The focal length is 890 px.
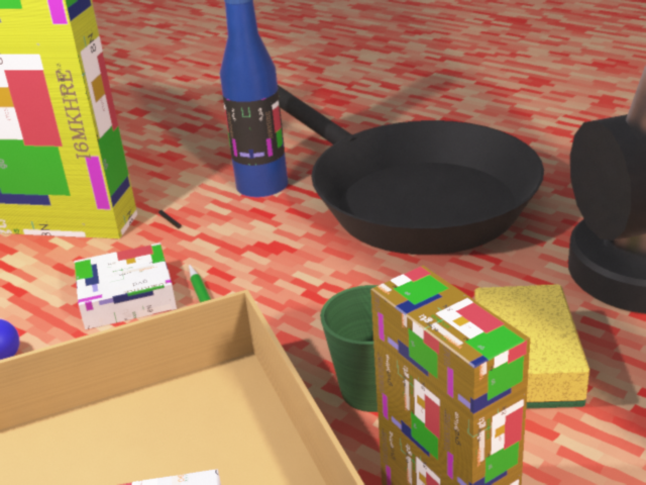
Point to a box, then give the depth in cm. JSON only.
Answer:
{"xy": [123, 286], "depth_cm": 81.3}

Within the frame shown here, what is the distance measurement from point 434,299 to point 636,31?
990 mm

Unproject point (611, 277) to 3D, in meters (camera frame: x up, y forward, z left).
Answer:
(-0.030, 0.764, -0.247)

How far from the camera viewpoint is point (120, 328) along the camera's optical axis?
0.700m

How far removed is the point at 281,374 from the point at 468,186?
1.276 ft

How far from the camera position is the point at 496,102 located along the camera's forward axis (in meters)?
1.167

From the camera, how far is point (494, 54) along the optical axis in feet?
4.311

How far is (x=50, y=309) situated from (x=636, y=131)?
545mm

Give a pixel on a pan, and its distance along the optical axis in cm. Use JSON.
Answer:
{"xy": [421, 181], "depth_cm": 99.2}

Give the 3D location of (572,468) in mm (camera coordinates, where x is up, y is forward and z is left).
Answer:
(-159, 628, -176)

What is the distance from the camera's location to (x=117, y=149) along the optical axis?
3.040 feet

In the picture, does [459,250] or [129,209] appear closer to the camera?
[459,250]

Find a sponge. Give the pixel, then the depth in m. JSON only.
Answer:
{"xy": [548, 342], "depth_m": 0.688}

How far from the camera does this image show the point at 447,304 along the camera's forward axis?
512 mm

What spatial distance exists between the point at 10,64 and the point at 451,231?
450 millimetres

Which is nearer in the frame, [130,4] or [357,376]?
[357,376]

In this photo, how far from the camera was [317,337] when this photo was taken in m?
0.775

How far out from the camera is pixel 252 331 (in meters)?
0.740

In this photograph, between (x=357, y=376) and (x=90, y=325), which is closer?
(x=357, y=376)

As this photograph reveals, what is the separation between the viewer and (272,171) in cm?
98.5
